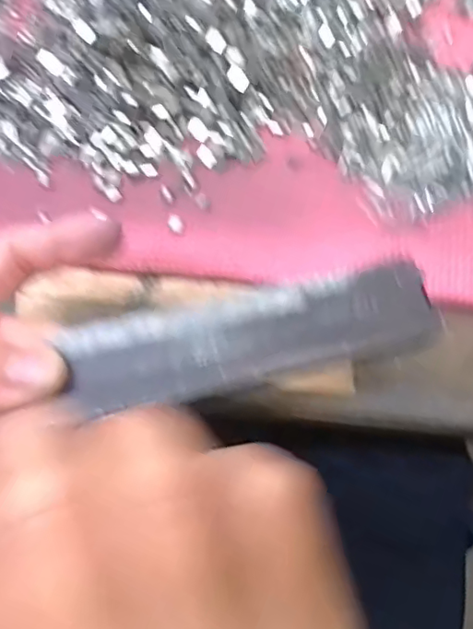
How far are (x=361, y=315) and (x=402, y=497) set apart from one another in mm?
292

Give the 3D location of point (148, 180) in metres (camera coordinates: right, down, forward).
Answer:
(-0.046, -0.071, 0.303)

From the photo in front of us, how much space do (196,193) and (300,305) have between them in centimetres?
12.7

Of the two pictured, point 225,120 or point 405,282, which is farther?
point 225,120

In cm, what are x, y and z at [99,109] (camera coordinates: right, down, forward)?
(-7.3, -10.9, 30.5)

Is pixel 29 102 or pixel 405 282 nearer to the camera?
pixel 405 282

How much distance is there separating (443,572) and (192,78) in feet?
1.26

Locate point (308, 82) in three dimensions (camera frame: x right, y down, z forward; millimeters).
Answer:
(38, -124, 307)

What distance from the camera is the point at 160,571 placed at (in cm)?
9.4

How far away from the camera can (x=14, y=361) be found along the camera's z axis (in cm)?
16.5

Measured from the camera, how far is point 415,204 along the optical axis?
0.981 feet

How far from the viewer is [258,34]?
1.019ft

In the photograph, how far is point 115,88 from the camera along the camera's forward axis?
30.3 centimetres

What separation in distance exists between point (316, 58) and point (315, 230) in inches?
3.73

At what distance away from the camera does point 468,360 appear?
298mm

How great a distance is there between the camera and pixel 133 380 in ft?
0.59

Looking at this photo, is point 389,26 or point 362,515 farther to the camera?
point 362,515

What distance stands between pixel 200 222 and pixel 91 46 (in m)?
0.11

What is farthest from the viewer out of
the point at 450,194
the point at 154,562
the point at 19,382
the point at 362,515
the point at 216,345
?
the point at 362,515

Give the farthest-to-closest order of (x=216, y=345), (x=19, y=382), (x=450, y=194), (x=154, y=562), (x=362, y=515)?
(x=362, y=515)
(x=450, y=194)
(x=216, y=345)
(x=19, y=382)
(x=154, y=562)

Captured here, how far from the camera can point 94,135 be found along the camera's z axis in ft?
1.00

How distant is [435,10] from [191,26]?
0.451ft

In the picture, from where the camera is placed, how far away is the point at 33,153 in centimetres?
30.5
